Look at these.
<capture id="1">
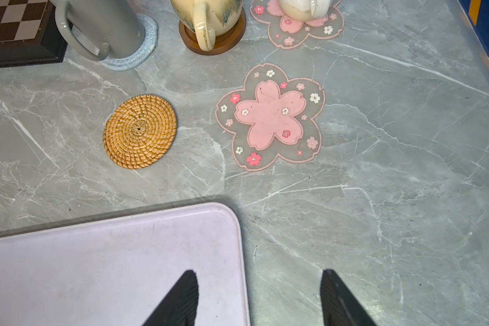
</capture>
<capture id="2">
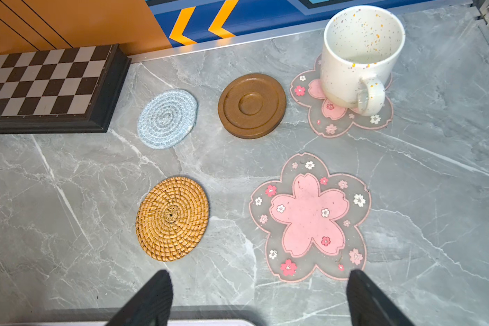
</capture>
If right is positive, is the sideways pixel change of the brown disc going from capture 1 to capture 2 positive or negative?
positive
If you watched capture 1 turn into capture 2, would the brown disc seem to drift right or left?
right
